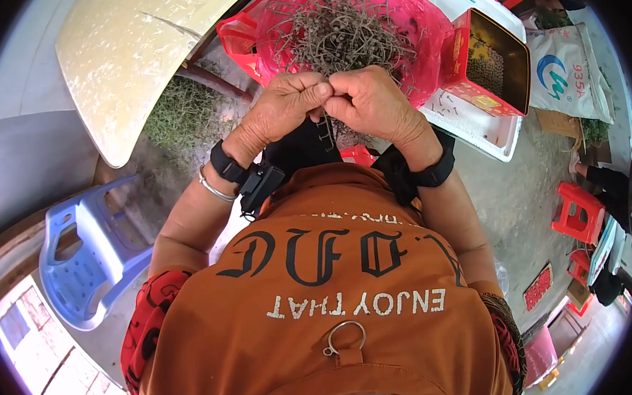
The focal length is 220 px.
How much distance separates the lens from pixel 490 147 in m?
0.366

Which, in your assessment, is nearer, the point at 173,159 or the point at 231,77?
the point at 231,77

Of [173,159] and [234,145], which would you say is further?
[173,159]

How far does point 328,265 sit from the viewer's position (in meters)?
0.180

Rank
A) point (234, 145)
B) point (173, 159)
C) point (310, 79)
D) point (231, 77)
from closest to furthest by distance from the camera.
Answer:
1. point (310, 79)
2. point (234, 145)
3. point (231, 77)
4. point (173, 159)

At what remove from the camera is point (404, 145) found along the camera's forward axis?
226 mm

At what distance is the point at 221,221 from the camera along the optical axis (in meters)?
0.283

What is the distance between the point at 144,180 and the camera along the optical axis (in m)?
0.991

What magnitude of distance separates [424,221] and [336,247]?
16.1 cm

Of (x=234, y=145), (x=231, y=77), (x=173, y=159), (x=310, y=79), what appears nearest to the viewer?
(x=310, y=79)

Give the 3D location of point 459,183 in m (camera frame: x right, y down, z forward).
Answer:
(0.178, -0.017, 0.232)

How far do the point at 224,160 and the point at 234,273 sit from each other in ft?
0.466

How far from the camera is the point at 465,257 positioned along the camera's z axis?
21.5 cm

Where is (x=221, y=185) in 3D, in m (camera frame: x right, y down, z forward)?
(-0.117, -0.015, 0.257)

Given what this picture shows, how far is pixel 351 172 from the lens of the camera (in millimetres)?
353

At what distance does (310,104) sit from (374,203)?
14.2 cm

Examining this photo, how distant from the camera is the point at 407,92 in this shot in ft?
1.118

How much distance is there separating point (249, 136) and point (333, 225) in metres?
0.138

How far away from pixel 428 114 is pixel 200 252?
456 mm

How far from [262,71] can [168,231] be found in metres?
0.325

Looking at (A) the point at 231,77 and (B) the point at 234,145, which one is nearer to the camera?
(B) the point at 234,145

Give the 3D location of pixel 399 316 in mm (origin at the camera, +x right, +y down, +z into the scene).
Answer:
(65, 91, 143)

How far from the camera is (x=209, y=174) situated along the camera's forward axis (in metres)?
0.252
